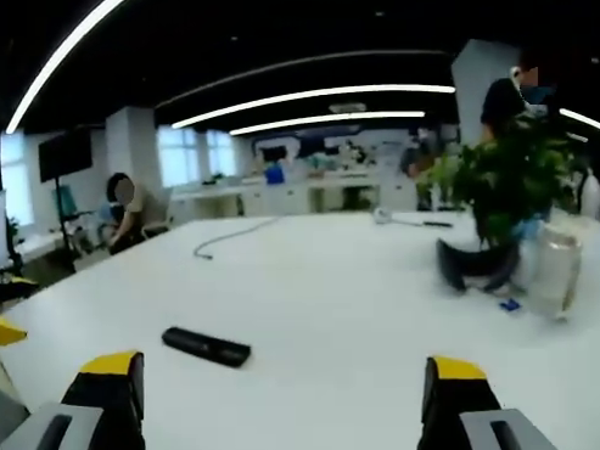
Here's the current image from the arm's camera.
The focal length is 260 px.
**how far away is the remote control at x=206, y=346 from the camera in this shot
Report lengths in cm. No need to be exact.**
32 cm

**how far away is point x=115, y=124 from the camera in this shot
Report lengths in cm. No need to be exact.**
309 cm

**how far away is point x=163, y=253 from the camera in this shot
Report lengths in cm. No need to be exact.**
81 cm

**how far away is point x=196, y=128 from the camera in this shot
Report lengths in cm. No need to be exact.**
471 cm

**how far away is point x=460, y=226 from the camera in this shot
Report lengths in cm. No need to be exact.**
79 cm

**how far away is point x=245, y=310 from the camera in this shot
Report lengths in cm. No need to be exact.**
43 cm

